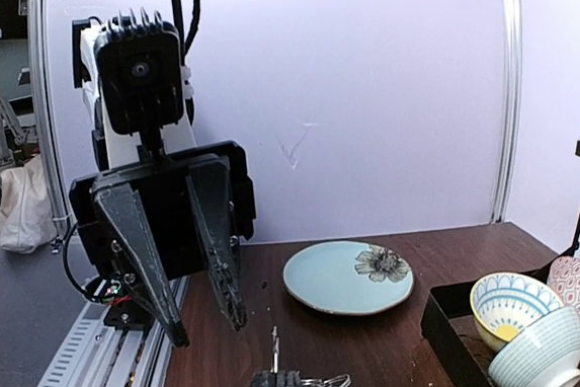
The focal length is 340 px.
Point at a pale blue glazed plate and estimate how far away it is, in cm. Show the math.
Pixel: (339, 277)
Edge pixels: (283, 274), (412, 282)
Span in pixels = sqrt((412 - 283)^2 + (282 - 274)^2) = 129 px
Real span: about 19.0 cm
Depth = focal length * real span / span in pixels = 340 * 19.0 / 129 = 50.1 cm
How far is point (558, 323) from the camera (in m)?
0.215
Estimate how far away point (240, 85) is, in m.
0.620
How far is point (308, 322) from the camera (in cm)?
42.5
